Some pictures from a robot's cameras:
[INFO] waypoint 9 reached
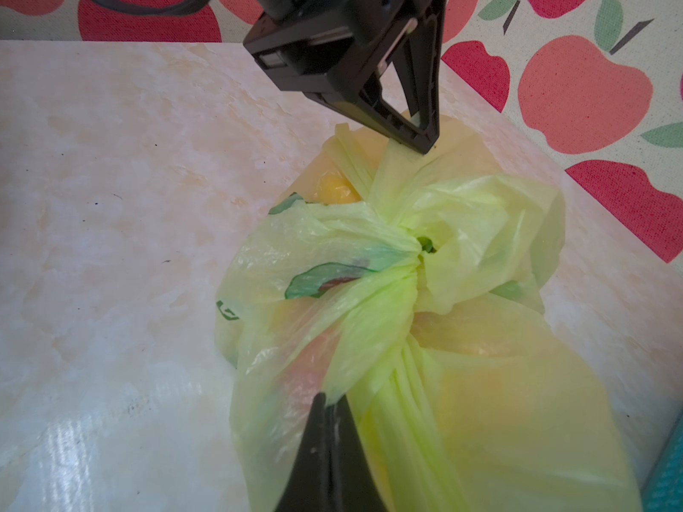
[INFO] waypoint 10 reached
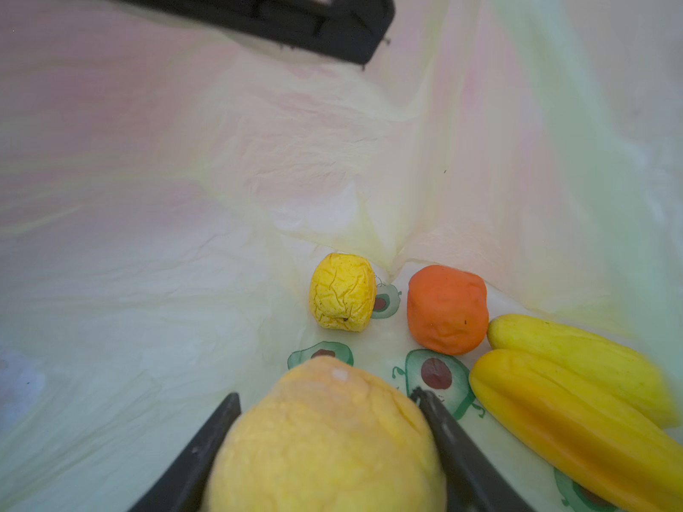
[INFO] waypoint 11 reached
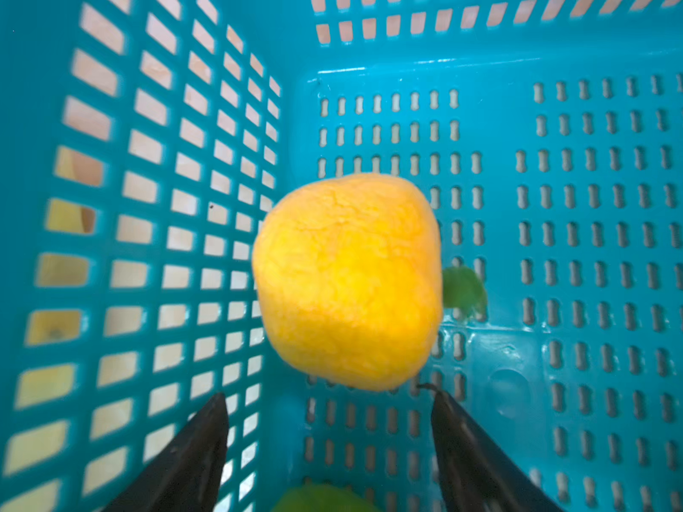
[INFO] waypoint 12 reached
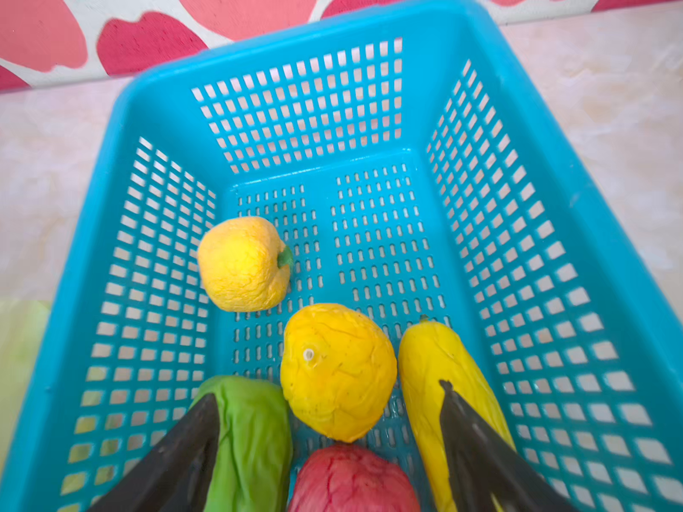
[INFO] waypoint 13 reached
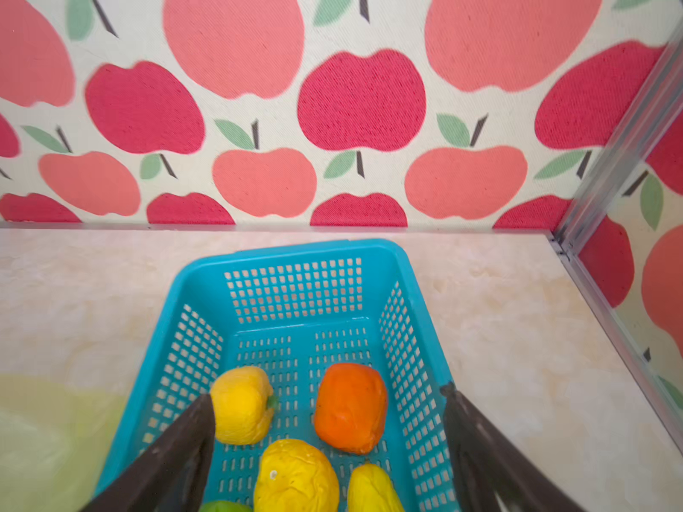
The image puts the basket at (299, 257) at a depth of 33.8cm.
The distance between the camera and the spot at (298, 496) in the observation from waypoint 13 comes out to 22.0cm.
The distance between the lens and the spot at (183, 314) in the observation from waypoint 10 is 29.7cm.
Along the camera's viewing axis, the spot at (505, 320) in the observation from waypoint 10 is 26.4cm out.
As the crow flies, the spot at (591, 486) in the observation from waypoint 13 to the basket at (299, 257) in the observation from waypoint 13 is 34.3cm.
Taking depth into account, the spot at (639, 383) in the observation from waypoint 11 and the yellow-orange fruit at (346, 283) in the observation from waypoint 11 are 12.8cm apart.
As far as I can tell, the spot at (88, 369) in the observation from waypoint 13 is 35.7cm from the camera.
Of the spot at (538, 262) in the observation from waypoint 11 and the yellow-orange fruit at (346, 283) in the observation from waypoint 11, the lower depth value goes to the yellow-orange fruit at (346, 283) in the observation from waypoint 11.
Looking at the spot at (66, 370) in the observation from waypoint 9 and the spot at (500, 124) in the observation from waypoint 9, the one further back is the spot at (500, 124) in the observation from waypoint 9.
